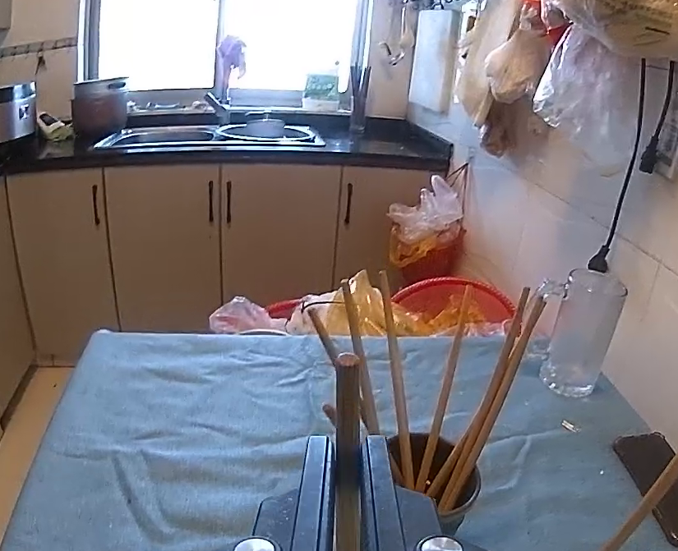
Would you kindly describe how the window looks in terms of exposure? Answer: The window is overexposed, so the view outside is washed out to white.
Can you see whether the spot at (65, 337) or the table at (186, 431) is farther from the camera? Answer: spot at (65, 337)
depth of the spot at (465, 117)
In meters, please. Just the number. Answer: 1.43
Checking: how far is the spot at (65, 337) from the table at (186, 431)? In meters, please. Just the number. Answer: 1.40
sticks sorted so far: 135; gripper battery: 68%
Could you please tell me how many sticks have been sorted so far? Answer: So far, 135 sticks have been sorted.
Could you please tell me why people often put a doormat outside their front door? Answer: People use a doormat so that dirt and moisture can be wiped off shoes before coming inside.
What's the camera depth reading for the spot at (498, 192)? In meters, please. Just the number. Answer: 1.23
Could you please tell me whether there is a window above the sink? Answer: Yes, there is a window above the sink.
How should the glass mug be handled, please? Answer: Please grip it gently but securely and keep it upright, since glass can break if it is squeezed too hard or dropped.
